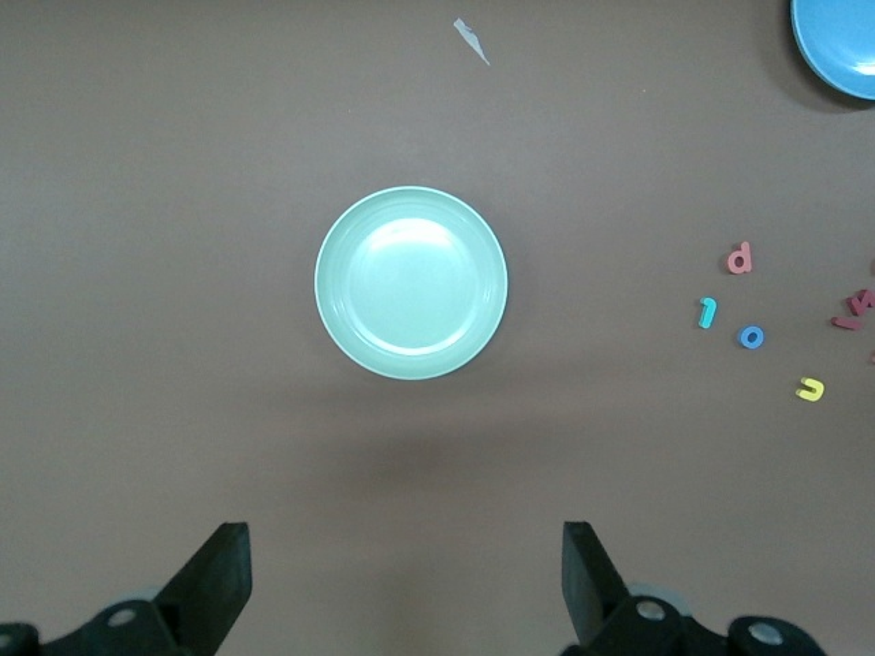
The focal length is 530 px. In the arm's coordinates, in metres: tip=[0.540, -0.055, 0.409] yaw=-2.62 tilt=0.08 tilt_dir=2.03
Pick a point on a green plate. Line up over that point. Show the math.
Green plate: pixel (412, 283)
Spot straight below the gripper: (434, 326)
Gap right in the image ≈ -0.022 m
Gap up in the image ≈ 0.046 m
Image right, in the arm's axes = (cos(yaw), sin(yaw)) = (cos(-2.62), sin(-2.62)) = (-0.867, -0.498)
Image up, in the arm's axes = (-sin(yaw), cos(yaw)) = (0.498, -0.867)
Move = gap right * image right + gap up * image up = -0.022 * (-0.867, -0.498) + 0.046 * (0.498, -0.867) = (0.042, -0.029) m
New position = tip + move = (0.540, -0.055) + (0.042, -0.029) = (0.582, -0.084) m
Distance to move = sqrt(0.042^2 + (-0.029)^2) = 0.051 m
Lined up before the move (within 0.02 m)? 0.051 >= 0.02, so no
